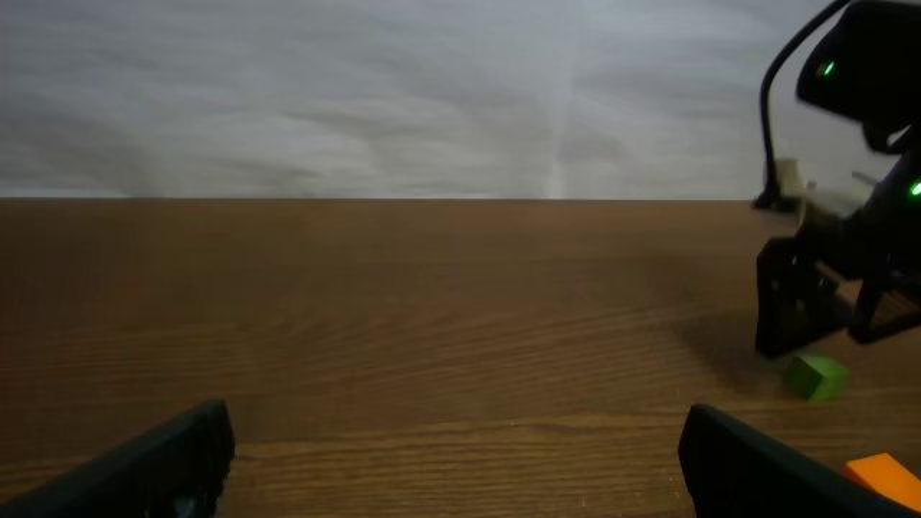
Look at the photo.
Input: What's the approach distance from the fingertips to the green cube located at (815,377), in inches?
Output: Approximately 8.3 in.
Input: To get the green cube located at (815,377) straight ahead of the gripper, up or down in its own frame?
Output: It's down in the gripper's frame.
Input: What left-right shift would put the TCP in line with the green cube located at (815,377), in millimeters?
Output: 270 mm to the right, more or less.
